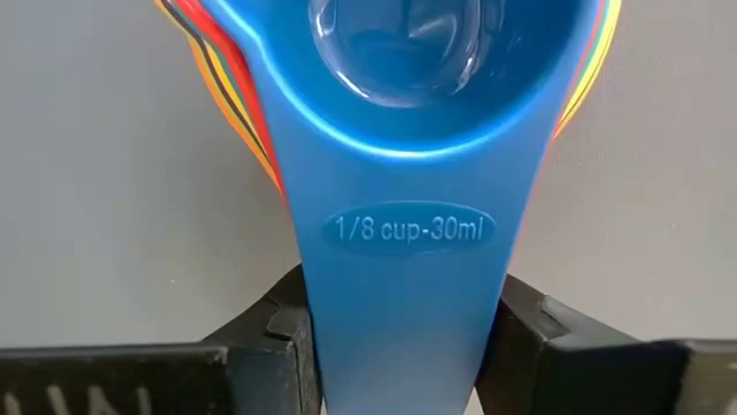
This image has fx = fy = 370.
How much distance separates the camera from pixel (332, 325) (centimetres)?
Maybe 7.8 cm.
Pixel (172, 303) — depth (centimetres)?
Maybe 15.3 cm.
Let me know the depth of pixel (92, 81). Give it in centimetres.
Its depth is about 13.0 cm.
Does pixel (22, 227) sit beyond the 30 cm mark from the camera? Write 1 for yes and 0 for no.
0
